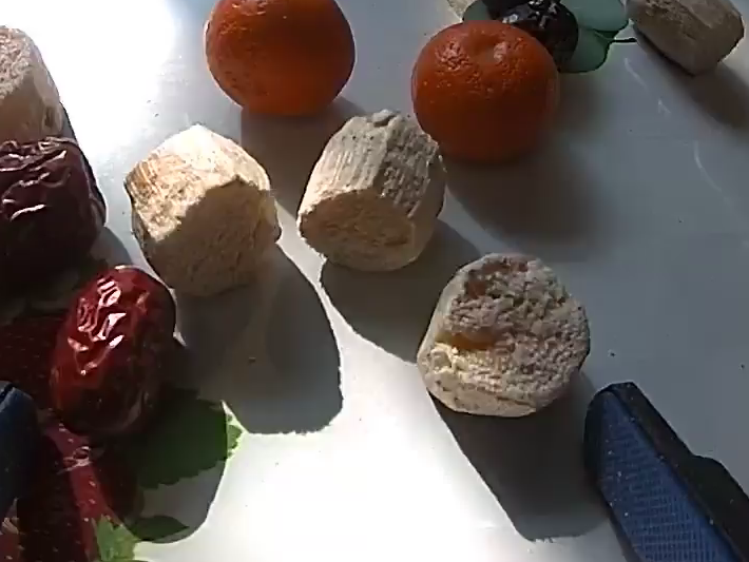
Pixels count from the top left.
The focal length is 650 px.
Which of the mandarin at column 277, row 42 or the beige chunk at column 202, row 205 survives longer if the picture is cropped upward from its bottom?

the mandarin

If the arm must stay on the far side of the red date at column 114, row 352 from the mandarin at column 277, row 42, which side of the red date should it be on, left or right?

left

For a narrow frame that holds only half the photo, left or right, which half should go in so the red date is excluded?

right

Where would the beige chunk land, bottom or top, once the image is given a quarter-turn counterclockwise?

bottom

